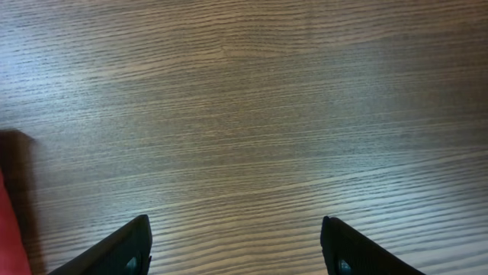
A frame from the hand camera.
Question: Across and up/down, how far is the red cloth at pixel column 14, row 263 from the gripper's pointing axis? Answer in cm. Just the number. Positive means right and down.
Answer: [-20.2, 12.1]

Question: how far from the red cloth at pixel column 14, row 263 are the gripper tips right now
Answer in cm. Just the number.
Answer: 24.8

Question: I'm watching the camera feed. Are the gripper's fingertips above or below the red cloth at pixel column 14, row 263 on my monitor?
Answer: above

